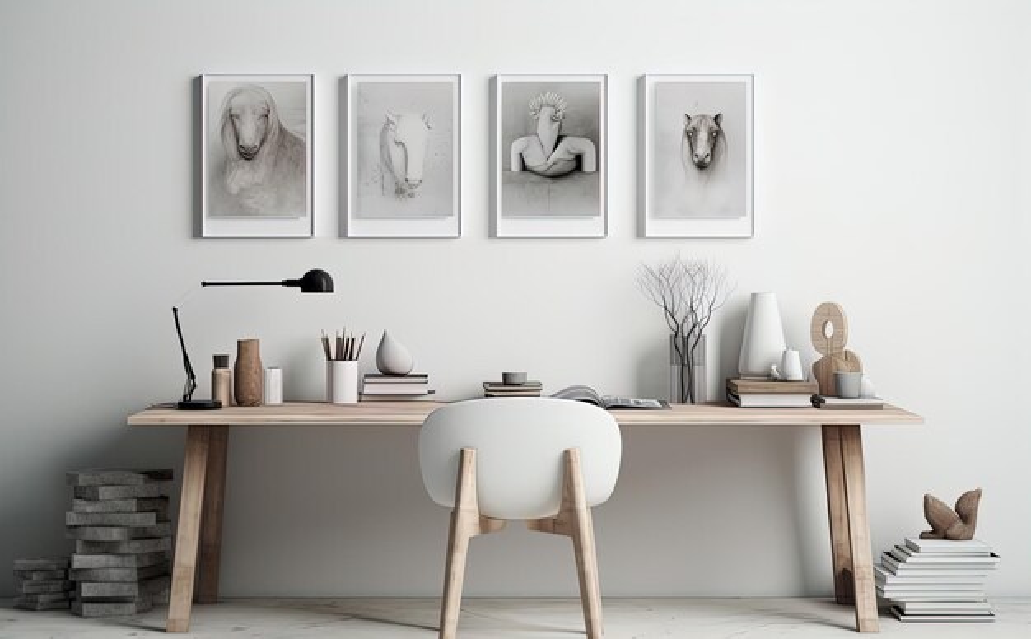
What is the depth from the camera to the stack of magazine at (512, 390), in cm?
385.5
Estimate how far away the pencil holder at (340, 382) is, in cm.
384.8
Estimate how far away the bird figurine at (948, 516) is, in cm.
377.1
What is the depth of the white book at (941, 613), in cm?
370.1
